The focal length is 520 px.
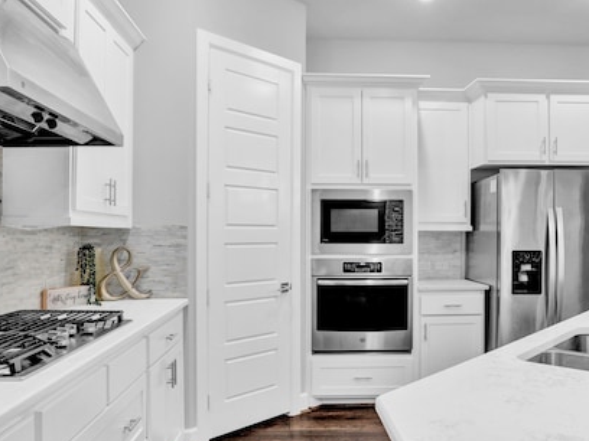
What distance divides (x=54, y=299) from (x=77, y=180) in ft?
2.13

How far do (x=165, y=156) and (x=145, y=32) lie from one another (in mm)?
742

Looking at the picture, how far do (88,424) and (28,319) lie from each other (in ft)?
2.29

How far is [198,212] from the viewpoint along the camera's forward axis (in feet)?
9.78

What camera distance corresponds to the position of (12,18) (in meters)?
1.51

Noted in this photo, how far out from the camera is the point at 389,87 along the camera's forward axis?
147 inches

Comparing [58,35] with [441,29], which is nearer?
[58,35]

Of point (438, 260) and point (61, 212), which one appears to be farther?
point (438, 260)

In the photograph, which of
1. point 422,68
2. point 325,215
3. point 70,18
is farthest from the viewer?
point 422,68

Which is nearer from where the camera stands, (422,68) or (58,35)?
(58,35)

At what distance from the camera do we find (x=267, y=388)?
3.33m

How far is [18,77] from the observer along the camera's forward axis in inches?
51.1

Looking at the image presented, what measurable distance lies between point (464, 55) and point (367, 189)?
1.67 meters

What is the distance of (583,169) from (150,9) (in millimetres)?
3330

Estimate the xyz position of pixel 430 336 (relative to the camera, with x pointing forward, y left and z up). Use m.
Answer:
(3.72, -0.99, -0.84)

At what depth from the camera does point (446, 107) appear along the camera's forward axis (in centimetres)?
407

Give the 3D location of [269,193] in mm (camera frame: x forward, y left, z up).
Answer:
(3333, 161, 170)

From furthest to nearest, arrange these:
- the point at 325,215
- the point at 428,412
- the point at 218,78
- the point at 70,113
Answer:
the point at 325,215
the point at 218,78
the point at 70,113
the point at 428,412

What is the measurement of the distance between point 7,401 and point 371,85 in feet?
10.4

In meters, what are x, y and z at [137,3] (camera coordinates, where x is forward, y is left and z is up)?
(3.07, 0.91, 1.27)

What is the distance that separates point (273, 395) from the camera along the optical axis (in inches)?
133

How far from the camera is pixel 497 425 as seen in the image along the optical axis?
0.99 meters

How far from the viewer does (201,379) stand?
297 cm
